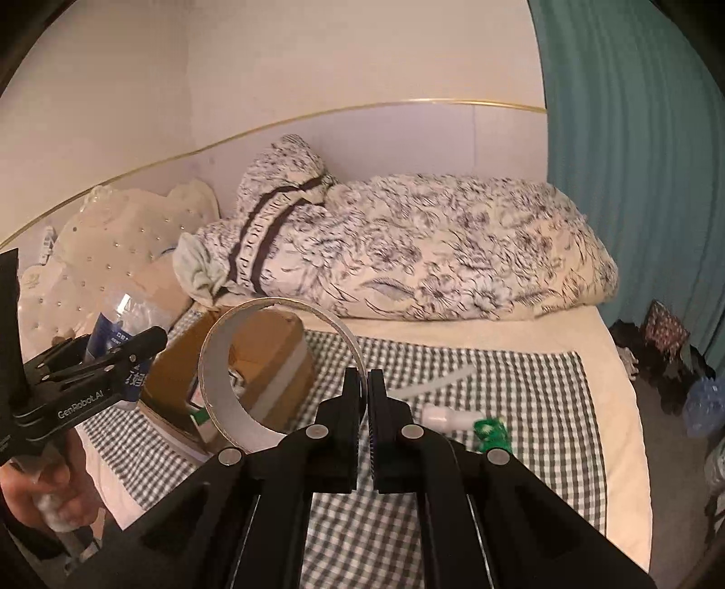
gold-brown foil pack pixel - Not found.
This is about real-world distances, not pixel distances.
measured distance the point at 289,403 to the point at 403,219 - 55.2 centimeters.
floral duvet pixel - 431,254
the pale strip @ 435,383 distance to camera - 48.6 centimeters.
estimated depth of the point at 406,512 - 29.7 centimeters.
